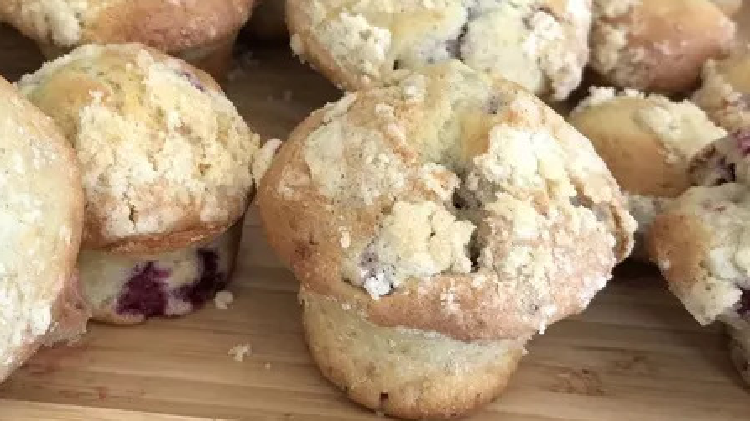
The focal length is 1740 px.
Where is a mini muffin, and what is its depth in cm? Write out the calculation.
Location: (440, 235)
Endpoints: (306, 329), (578, 135)
Size in pixels = √((578 − 306)² + (329 − 135)²) = 334 px
Real size ≈ 5.8 cm
Distance = focal length × real size ÷ size in pixels = 1740 × 5.8 ÷ 334 = 30.2 cm
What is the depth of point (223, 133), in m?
0.34
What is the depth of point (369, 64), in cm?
35.5
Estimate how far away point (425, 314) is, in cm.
29.3
